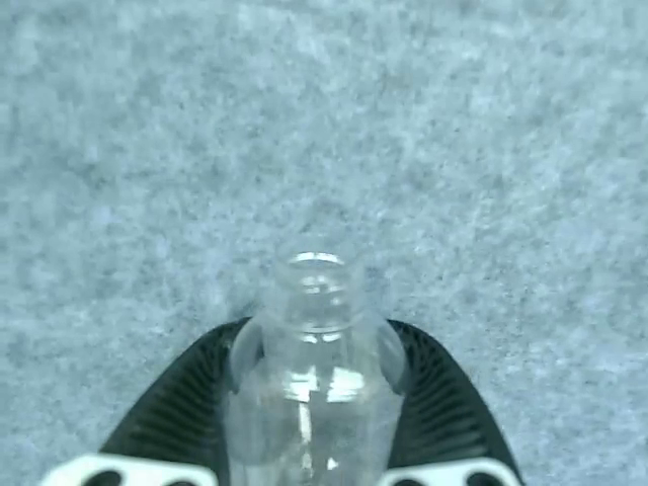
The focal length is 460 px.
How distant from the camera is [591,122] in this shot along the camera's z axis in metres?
0.113

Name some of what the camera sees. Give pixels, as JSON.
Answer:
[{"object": "uncapped clear bottle", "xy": [315, 385]}]

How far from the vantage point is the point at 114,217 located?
0.377ft

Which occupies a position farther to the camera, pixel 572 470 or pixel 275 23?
pixel 572 470

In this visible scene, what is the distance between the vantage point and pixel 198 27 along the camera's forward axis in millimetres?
102

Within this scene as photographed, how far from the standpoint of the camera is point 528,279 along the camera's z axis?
0.414 ft

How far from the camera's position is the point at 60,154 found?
0.359 feet

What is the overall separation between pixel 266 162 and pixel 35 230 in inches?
2.40

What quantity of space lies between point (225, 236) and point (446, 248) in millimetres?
58

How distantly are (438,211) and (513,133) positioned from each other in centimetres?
2.6

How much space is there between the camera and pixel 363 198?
0.382 feet

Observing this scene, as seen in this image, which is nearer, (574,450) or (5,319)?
(5,319)

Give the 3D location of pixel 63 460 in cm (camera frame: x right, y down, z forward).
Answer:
(-8.3, 6.6, 13.8)

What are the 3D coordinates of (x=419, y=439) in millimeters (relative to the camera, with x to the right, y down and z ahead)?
(15, 35, 82)

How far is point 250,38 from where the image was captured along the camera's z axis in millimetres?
103

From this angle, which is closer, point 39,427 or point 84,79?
point 84,79

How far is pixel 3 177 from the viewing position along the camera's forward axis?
0.363 ft

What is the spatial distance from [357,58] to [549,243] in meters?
0.070
